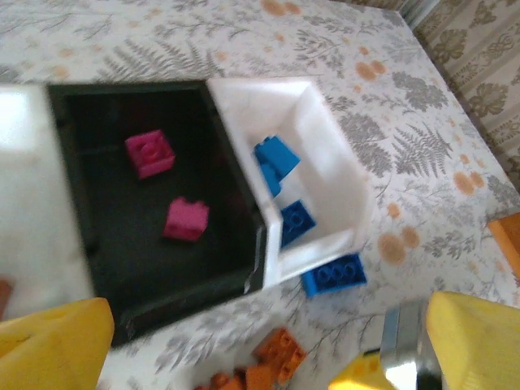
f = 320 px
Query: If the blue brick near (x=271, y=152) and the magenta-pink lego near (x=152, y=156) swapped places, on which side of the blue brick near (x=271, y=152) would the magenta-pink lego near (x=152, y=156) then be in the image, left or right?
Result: right
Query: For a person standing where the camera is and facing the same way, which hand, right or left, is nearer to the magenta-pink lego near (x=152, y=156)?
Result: left
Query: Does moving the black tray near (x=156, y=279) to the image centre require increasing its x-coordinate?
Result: yes
